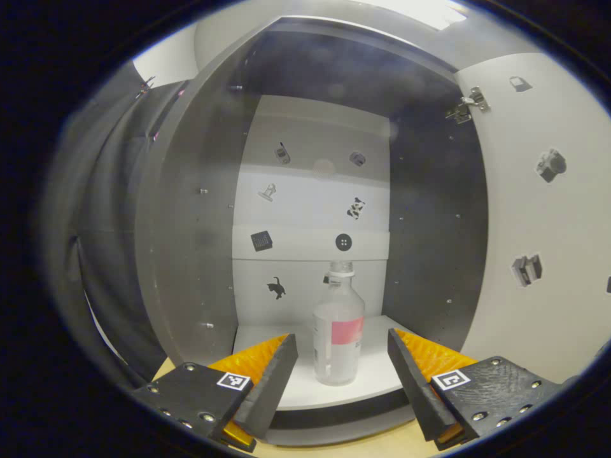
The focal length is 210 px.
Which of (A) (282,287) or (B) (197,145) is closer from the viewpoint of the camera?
(B) (197,145)

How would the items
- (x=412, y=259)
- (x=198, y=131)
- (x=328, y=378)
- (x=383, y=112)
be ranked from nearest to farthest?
(x=198, y=131) < (x=328, y=378) < (x=412, y=259) < (x=383, y=112)

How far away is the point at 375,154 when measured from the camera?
1.558 feet

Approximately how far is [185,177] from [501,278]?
375mm

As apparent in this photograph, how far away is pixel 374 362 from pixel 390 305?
0.210m

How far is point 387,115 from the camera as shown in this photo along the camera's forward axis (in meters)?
0.456

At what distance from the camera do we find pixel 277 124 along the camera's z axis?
16.43 inches

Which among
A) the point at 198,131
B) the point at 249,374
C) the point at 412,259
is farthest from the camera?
the point at 412,259

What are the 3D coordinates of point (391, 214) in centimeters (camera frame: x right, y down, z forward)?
(21.0, -4.1, 46.5)

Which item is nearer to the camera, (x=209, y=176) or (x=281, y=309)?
(x=209, y=176)

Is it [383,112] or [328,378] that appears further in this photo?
[383,112]

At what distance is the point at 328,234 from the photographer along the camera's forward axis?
1.465 ft

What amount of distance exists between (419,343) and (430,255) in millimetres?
274

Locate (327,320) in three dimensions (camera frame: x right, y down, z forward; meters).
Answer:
(0.020, 0.111, 0.197)

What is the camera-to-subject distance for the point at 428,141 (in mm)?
324

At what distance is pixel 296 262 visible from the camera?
1.413 ft

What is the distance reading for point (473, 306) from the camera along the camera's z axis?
204 mm

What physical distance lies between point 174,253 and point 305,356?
0.291 m

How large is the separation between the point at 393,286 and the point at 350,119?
0.502 metres

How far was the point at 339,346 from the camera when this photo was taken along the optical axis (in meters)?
0.194

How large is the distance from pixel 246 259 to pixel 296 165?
0.823ft

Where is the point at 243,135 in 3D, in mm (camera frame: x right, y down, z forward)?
(-132, -209, 357)

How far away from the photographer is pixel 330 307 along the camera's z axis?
201 millimetres
